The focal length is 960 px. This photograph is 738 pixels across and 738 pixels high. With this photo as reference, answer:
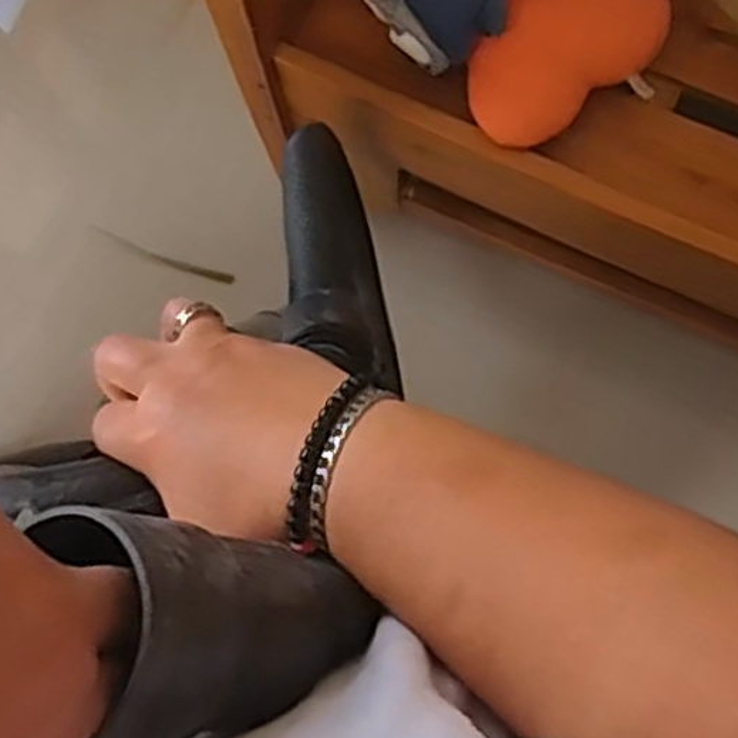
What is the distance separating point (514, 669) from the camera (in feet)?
0.893

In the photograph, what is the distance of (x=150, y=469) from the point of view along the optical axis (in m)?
0.339

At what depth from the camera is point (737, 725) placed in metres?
0.239

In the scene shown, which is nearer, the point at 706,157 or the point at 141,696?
the point at 141,696

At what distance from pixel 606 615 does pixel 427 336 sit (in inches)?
36.67

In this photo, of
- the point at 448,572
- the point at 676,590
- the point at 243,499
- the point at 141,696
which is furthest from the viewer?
the point at 243,499

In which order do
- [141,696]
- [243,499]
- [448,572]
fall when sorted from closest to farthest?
1. [141,696]
2. [448,572]
3. [243,499]

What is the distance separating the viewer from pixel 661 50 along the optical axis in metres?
0.840

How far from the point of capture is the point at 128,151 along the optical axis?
272.6cm

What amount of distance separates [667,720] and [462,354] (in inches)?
37.13

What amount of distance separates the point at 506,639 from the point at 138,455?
144 millimetres

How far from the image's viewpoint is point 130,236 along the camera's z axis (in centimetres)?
287.2

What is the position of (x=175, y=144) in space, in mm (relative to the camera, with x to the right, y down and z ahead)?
(-548, -641, 2689)

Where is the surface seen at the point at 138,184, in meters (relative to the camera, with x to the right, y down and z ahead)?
(-0.673, -0.544, 2.783)

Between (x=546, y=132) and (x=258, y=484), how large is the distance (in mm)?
577

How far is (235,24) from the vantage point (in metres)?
0.774

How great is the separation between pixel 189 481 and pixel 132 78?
2.462m

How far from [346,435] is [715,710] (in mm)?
132

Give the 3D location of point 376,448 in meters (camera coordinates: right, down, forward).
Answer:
(0.002, 0.025, 0.308)

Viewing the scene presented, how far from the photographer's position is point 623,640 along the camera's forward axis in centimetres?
25.7

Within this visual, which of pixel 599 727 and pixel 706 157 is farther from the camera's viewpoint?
pixel 706 157

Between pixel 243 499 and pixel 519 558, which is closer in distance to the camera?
pixel 519 558

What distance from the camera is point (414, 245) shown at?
1141 mm
